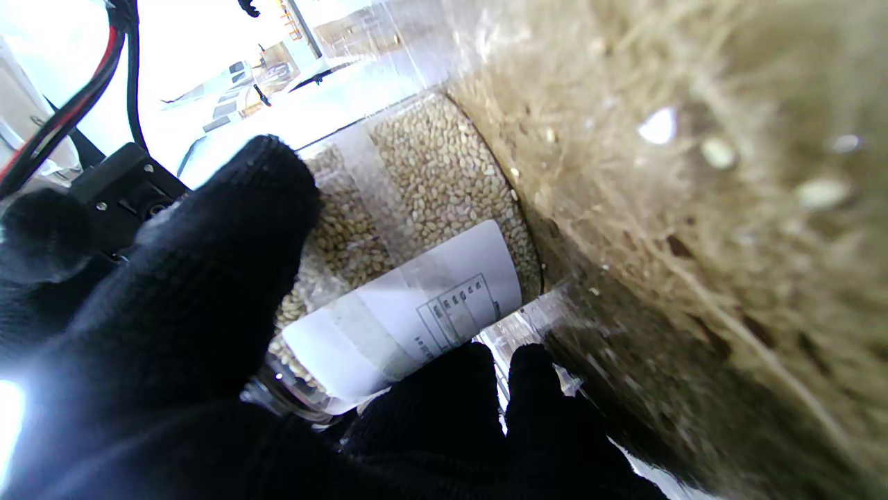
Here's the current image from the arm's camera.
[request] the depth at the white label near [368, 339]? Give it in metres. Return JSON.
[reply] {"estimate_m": 0.096}
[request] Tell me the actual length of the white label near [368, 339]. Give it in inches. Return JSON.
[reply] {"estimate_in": 2.3}
